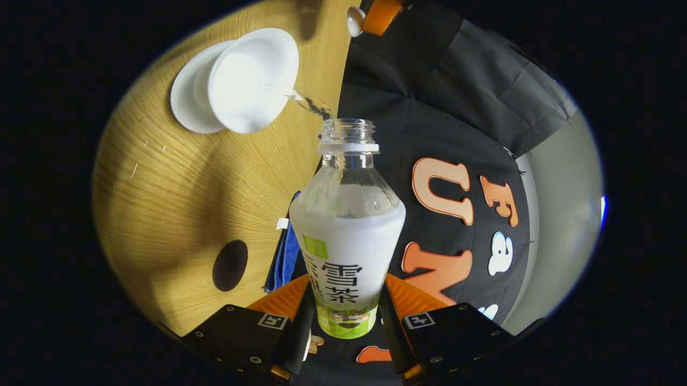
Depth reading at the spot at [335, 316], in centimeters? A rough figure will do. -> 10 centimetres.
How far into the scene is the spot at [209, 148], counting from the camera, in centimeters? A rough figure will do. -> 11 centimetres.
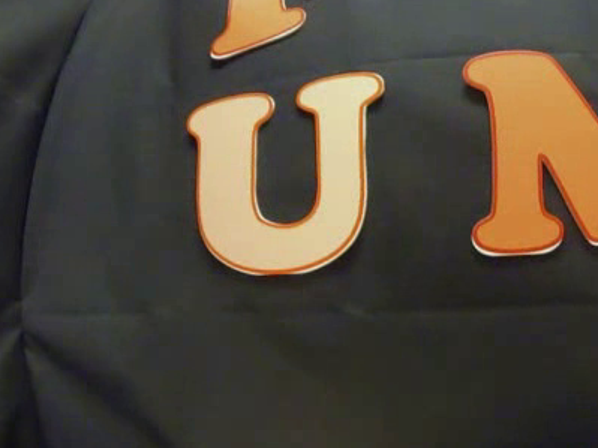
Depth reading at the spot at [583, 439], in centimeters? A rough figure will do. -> 48 centimetres.
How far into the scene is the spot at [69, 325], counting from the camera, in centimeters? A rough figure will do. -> 72 centimetres.
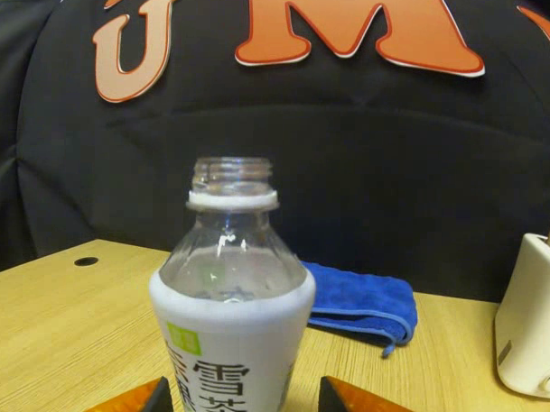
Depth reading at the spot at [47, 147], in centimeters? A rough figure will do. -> 58 centimetres.
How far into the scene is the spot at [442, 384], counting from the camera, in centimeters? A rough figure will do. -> 19 centimetres.
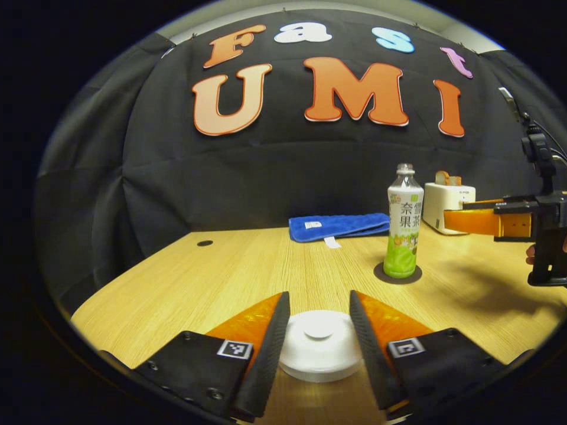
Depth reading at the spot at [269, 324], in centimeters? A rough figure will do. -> 10 centimetres.
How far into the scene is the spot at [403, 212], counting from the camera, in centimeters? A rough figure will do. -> 23 centimetres.
